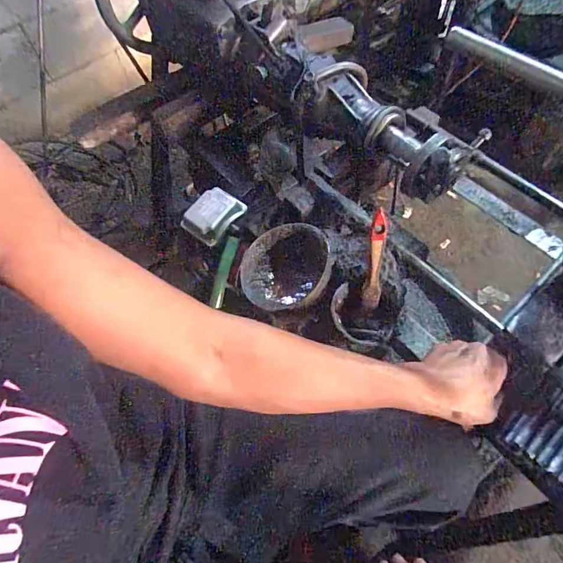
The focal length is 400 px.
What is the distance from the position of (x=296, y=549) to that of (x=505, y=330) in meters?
0.33

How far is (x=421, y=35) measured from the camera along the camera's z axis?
1.74m

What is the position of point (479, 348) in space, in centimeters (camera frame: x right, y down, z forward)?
(22.2, 7.5, 44.4)

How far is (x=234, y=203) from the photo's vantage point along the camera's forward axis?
61.8 centimetres

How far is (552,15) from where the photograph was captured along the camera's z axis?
1.30 metres

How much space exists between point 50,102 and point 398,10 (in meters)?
1.51

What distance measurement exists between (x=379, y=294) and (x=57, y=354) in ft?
1.22

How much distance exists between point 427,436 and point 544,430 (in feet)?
0.41

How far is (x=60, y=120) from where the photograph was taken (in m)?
1.46

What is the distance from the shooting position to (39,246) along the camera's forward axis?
0.746 feet

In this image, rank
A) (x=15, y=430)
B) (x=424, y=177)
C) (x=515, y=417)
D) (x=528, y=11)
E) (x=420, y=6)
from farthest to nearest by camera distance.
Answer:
1. (x=420, y=6)
2. (x=528, y=11)
3. (x=424, y=177)
4. (x=515, y=417)
5. (x=15, y=430)

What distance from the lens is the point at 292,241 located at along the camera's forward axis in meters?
0.56

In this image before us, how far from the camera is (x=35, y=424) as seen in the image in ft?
0.85

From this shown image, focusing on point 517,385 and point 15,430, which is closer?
point 15,430

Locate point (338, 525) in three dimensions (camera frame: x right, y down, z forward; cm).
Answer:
(6.6, 27.8, 46.2)

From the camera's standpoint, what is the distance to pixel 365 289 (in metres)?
0.51

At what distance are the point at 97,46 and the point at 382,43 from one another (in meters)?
1.27

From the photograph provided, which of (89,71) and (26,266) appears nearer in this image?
(26,266)

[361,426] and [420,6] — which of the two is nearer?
[361,426]

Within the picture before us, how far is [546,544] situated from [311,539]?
0.91 meters

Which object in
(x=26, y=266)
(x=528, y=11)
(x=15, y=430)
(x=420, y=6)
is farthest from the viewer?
(x=420, y=6)

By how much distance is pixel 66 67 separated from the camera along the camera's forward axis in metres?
1.38

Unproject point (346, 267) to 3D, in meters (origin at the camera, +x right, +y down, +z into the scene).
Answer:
(0.086, -0.019, 0.522)
